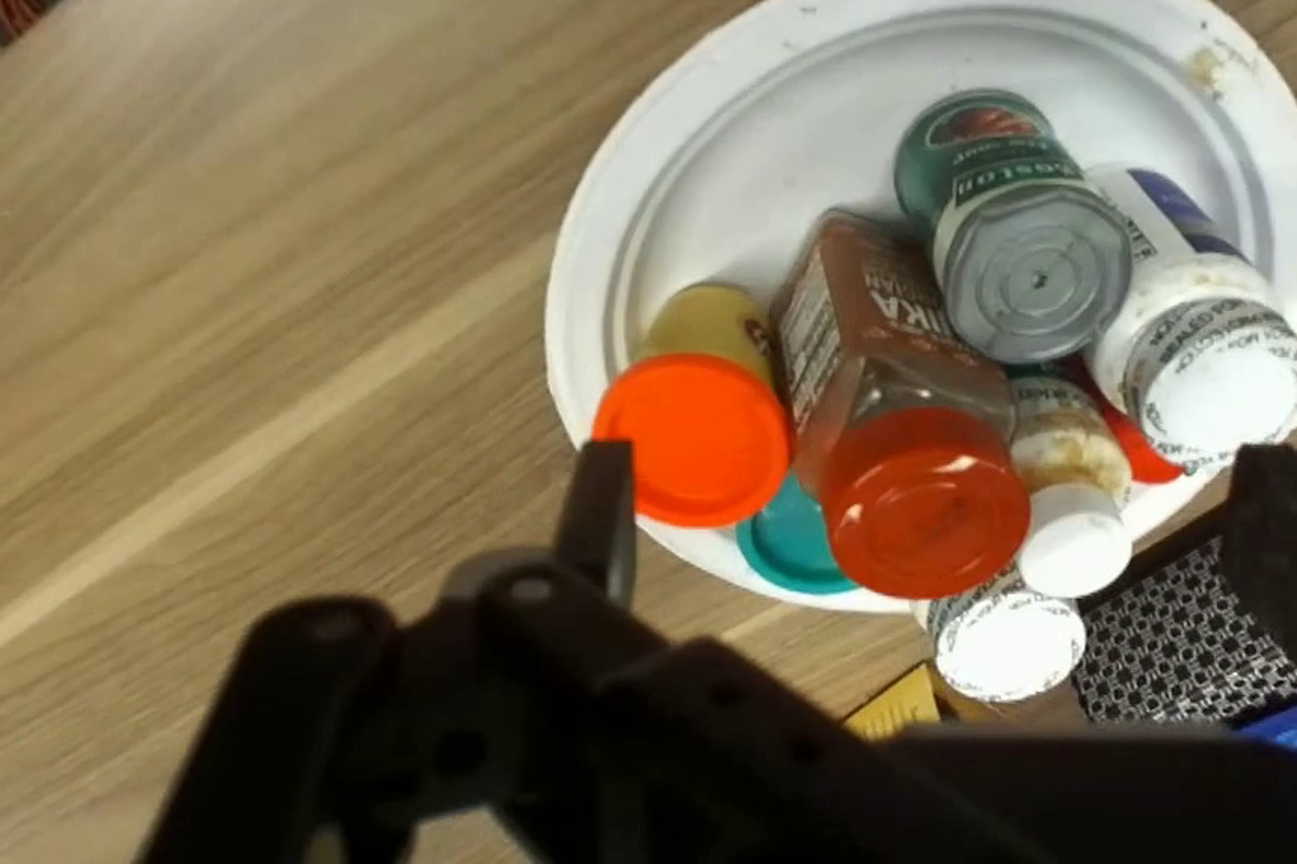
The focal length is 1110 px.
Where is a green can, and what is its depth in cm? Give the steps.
Pixel: (1026, 235)
Edges: (932, 258), (1094, 188)
Span in pixels = sqrt((1094 - 932)^2 + (258 - 188)^2) = 176 px
Physical span: about 3.8 cm
Distance from the camera = focal length * physical span / span in pixels = 1110 * 3.8 / 176 = 24.0 cm
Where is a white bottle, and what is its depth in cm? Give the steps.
Pixel: (1199, 356)
Edges: (1097, 387), (1242, 256)
Span in pixels = sqrt((1242 - 1097)^2 + (387 - 256)^2) = 195 px
Physical span: about 4.3 cm
Distance from the camera = focal length * physical span / span in pixels = 1110 * 4.3 / 195 = 24.5 cm
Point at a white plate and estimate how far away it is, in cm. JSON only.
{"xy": [751, 142], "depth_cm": 29.9}
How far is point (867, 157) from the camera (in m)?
0.30
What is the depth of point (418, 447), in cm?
35.3
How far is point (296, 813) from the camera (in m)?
0.08
